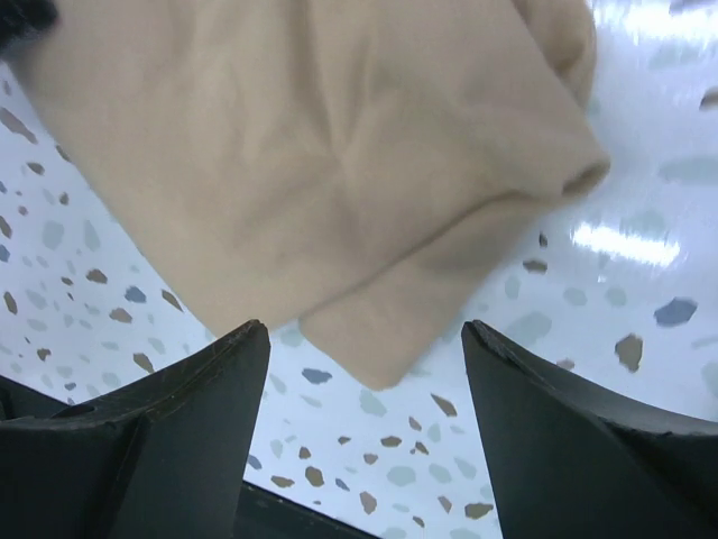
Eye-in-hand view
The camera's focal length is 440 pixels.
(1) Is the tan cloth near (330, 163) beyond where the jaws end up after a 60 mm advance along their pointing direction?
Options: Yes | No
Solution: Yes
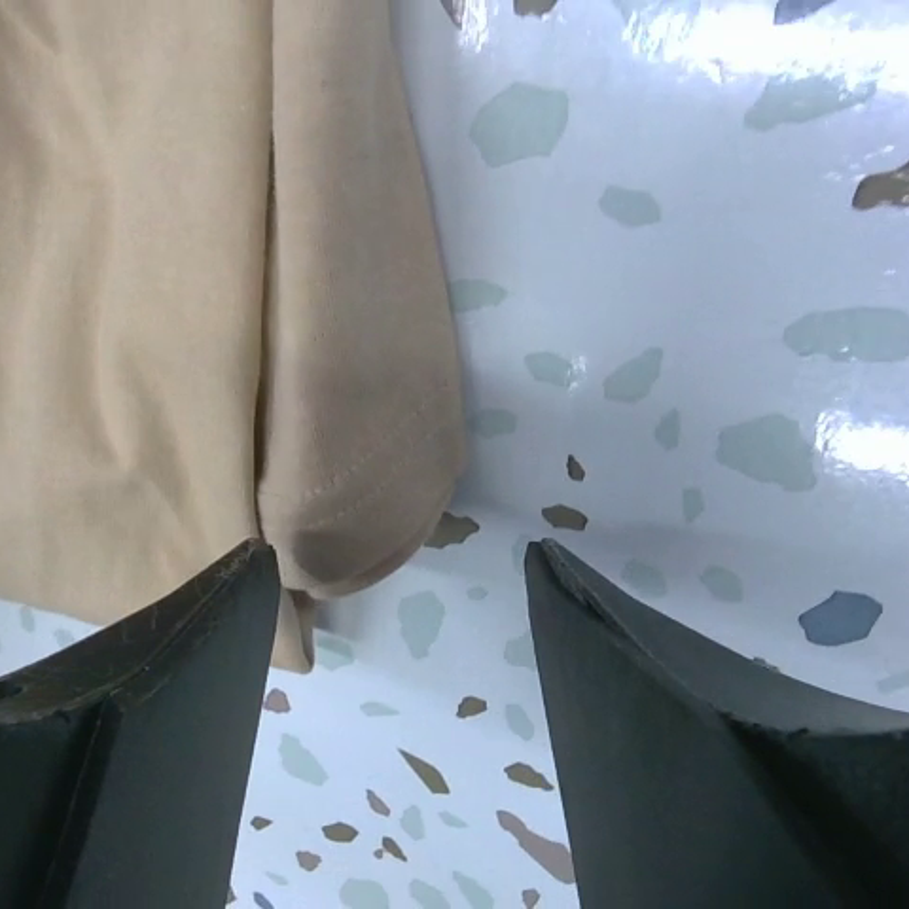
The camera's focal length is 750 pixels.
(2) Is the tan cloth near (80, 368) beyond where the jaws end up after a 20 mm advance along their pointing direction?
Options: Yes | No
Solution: Yes
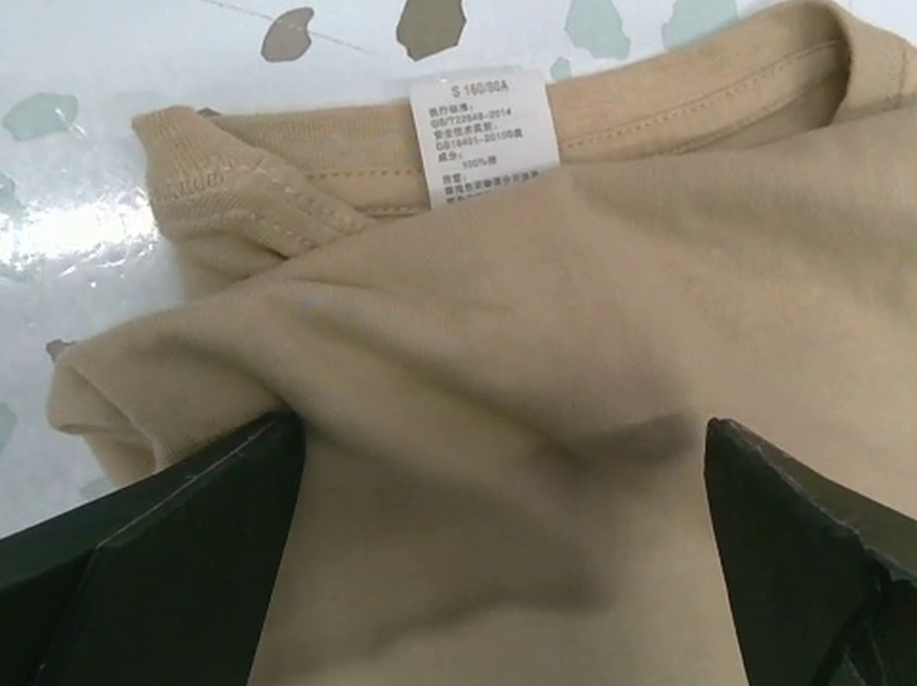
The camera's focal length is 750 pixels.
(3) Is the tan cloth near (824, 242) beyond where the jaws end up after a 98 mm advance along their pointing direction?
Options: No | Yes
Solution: No
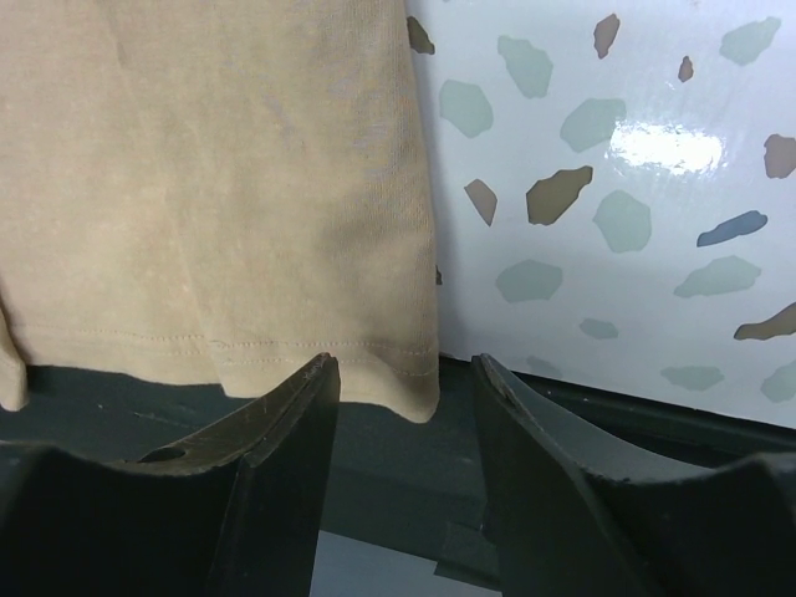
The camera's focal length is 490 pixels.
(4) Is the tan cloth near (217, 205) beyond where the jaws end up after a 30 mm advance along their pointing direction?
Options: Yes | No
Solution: Yes
